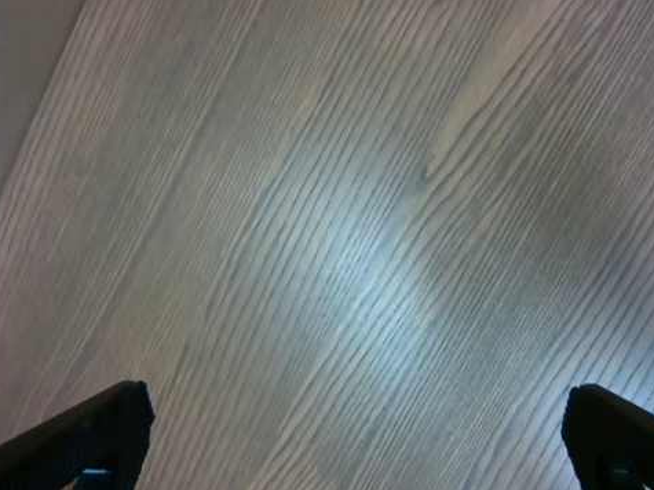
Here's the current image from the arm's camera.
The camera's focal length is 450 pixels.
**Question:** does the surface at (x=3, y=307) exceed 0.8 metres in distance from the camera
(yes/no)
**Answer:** No.

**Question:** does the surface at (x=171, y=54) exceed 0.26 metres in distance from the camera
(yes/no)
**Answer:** Yes.

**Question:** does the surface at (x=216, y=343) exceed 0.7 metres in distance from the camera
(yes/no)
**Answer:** No.

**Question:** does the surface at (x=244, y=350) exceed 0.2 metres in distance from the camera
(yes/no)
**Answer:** Yes.

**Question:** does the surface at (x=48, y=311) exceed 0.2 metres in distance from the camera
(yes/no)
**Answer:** Yes.

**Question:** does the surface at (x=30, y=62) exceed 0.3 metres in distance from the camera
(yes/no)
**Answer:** Yes.

